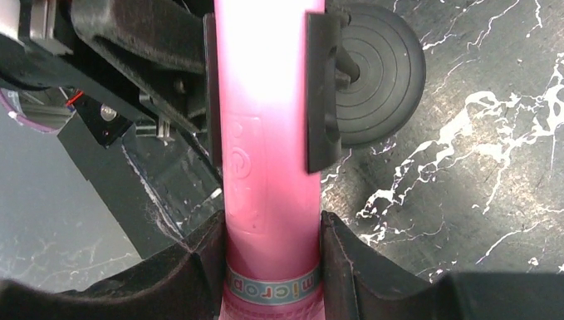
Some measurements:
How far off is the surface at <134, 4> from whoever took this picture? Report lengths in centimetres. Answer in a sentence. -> From the lens, the surface at <134, 4> is about 9.8 centimetres away.
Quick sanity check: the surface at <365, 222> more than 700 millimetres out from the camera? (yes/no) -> no
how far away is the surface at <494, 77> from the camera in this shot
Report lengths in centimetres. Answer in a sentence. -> The surface at <494, 77> sits 26.1 centimetres from the camera.
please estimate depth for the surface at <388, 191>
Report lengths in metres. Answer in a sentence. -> The z-distance from the camera to the surface at <388, 191> is 0.289 metres.
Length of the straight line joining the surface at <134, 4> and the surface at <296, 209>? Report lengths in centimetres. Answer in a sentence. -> The actual distance between the surface at <134, 4> and the surface at <296, 209> is close to 7.4 centimetres.
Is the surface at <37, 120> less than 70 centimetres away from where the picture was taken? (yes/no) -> yes
